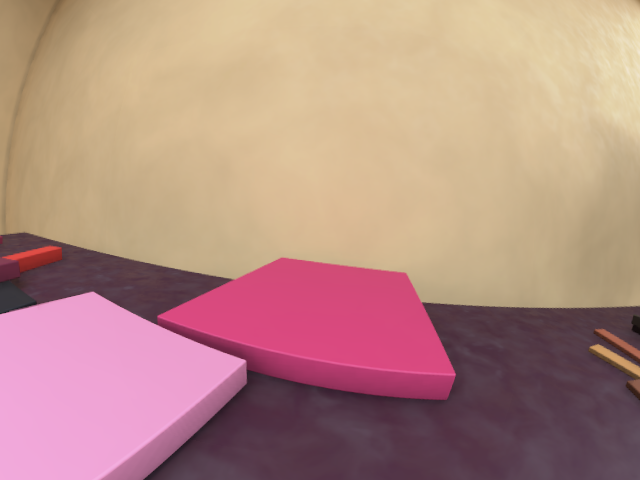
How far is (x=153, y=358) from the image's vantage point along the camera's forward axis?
178 millimetres

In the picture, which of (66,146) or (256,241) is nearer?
(256,241)

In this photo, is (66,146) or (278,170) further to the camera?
(66,146)

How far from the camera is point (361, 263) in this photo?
0.715 m

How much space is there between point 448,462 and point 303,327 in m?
0.193

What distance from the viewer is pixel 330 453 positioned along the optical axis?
0.464 feet

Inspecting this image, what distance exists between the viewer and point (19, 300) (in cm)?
19.2

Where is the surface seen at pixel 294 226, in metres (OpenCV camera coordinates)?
(-0.068, -0.036, 0.728)

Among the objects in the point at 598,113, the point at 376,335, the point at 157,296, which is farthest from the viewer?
the point at 598,113

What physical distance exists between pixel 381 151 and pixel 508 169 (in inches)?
15.05

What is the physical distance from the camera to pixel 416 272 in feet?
2.292

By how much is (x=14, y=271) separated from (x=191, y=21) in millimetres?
979

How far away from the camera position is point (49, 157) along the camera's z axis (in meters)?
0.859

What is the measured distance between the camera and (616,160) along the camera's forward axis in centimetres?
54.8

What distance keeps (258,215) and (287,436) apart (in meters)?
0.636

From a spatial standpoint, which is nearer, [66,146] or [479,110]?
[479,110]

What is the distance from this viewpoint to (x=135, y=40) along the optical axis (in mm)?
736

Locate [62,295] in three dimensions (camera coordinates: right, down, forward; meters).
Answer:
(-0.402, 0.087, 0.284)

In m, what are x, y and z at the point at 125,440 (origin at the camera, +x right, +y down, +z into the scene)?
(-0.105, 0.108, 0.091)

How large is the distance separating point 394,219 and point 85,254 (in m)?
0.834

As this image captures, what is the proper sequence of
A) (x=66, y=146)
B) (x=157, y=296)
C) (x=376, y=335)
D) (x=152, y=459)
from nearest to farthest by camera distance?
(x=152, y=459) < (x=376, y=335) < (x=157, y=296) < (x=66, y=146)

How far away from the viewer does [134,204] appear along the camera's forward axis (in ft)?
2.605

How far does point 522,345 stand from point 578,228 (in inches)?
26.55
